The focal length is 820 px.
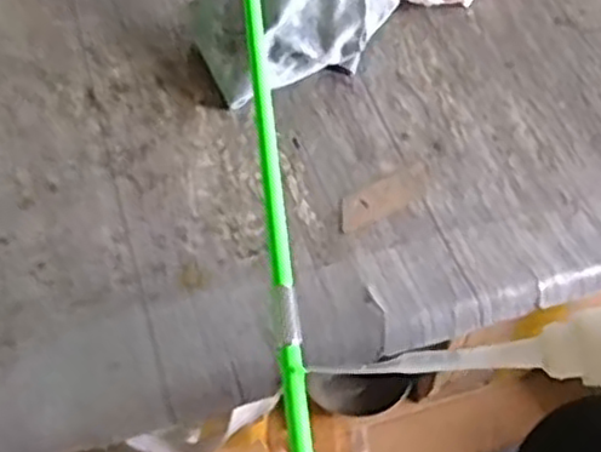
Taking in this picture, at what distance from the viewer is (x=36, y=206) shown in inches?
13.59

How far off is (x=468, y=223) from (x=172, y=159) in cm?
13.1

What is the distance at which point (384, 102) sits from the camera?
38.5 centimetres

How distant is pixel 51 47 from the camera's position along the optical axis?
15.66 inches

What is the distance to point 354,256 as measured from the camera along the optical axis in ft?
1.093

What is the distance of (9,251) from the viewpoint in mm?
333

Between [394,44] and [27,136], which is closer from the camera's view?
[27,136]

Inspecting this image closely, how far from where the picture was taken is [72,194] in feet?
1.141

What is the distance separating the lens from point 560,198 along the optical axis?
0.352 meters

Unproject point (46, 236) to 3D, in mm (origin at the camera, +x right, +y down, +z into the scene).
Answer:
(-101, 4, 336)

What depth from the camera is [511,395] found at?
0.983 meters

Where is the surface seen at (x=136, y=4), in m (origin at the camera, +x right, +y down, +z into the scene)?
(-0.083, -0.113, 0.422)

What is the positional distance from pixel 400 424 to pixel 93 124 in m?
0.700

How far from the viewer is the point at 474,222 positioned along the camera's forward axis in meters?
0.344

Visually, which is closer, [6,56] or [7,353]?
[7,353]

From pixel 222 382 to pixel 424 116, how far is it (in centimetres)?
15.8

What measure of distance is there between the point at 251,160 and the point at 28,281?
103 mm

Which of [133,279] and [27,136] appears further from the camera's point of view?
[27,136]

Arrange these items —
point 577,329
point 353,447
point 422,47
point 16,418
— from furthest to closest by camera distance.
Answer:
1. point 353,447
2. point 422,47
3. point 16,418
4. point 577,329

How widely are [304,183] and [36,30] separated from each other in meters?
0.157

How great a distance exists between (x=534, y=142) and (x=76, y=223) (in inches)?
8.03

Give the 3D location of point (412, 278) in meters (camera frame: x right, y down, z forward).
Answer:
(0.045, 0.021, 0.324)

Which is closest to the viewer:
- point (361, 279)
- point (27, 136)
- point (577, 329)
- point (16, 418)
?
point (577, 329)
